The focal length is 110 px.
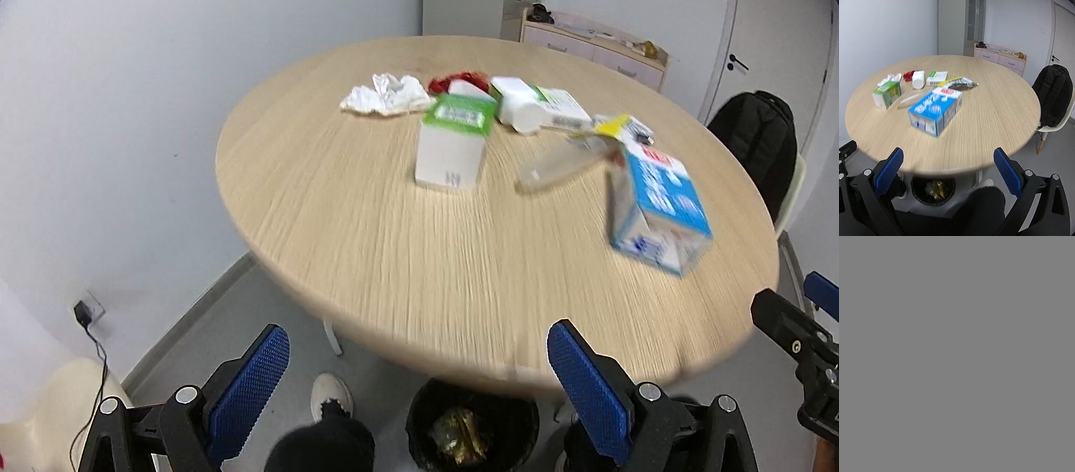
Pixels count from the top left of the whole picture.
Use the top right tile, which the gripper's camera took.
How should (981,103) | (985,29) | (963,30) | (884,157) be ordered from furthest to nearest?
1. (985,29)
2. (963,30)
3. (981,103)
4. (884,157)

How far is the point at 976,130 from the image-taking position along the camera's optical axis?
219mm

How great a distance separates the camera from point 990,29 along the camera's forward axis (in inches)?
57.55

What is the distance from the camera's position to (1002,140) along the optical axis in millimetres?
203

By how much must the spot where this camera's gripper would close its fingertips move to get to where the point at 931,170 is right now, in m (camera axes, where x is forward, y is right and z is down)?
(0.024, -0.030, 0.043)

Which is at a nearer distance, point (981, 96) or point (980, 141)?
point (980, 141)

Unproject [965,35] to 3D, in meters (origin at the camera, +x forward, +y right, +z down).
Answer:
(1.074, 0.112, -0.990)

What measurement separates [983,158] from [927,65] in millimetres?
533

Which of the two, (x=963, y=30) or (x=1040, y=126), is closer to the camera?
(x=1040, y=126)

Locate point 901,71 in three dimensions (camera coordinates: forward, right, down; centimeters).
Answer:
(47.3, -27.3, -23.2)

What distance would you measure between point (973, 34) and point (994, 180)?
176.1 cm

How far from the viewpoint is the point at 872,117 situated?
0.23 meters

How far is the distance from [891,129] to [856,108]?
20.3cm

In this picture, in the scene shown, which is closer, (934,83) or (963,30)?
(934,83)

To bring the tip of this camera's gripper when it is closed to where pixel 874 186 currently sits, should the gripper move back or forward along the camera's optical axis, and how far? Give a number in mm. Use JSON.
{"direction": "back", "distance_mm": 77}

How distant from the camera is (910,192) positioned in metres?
0.68

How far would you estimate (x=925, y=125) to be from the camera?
19.1 cm

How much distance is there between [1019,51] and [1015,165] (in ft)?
6.88

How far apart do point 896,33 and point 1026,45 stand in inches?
75.15

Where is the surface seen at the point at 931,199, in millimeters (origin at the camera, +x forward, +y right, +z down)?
(601, -167, 557)

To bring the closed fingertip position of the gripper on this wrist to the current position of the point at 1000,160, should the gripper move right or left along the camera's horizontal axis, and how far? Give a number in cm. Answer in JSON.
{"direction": "right", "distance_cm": 5.0}

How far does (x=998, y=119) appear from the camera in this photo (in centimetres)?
24.6

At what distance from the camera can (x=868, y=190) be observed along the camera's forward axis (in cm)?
4.2

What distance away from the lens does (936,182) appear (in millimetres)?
732

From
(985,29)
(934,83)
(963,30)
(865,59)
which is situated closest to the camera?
(934,83)

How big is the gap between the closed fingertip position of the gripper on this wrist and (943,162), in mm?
51

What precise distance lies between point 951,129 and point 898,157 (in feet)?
0.43
